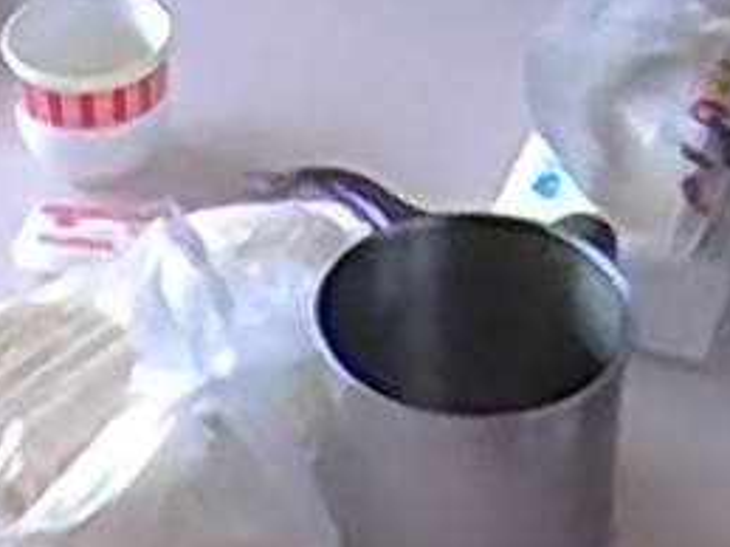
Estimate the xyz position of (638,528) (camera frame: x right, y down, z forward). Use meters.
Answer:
(0.094, 0.088, 0.778)

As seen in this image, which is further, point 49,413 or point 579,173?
point 579,173

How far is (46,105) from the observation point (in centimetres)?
92.4

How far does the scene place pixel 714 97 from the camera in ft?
2.96

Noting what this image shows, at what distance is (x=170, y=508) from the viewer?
2.427 ft

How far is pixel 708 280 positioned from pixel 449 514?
18.0 centimetres

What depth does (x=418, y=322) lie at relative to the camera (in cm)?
75.2

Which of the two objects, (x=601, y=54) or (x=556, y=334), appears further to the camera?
(x=601, y=54)

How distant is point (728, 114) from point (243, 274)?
0.25m

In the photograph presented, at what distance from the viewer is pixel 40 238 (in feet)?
3.00

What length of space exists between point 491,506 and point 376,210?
0.635 ft

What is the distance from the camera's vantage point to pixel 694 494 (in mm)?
806

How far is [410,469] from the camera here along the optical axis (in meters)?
0.73

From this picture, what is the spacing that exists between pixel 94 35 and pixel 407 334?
0.24 meters

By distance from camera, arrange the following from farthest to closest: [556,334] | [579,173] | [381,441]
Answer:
[579,173] > [556,334] > [381,441]

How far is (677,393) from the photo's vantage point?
83.9 centimetres

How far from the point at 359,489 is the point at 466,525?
3.8cm

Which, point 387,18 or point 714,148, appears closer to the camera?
point 714,148

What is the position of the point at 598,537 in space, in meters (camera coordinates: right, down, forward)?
(0.079, 0.089, 0.761)

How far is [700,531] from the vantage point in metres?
0.80

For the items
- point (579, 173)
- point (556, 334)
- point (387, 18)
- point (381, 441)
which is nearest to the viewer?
point (381, 441)

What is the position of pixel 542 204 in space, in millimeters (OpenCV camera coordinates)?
(68, -27, 858)

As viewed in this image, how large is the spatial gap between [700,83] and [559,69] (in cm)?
6.0
